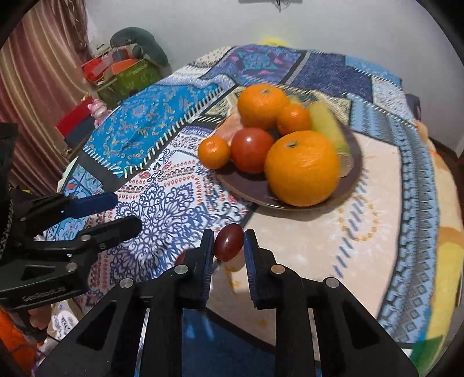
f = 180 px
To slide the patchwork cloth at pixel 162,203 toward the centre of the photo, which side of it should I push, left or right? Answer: left
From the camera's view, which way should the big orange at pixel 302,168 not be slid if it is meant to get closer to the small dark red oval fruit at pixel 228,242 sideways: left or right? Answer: right
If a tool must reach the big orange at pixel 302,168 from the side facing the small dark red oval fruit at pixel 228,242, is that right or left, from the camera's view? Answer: left
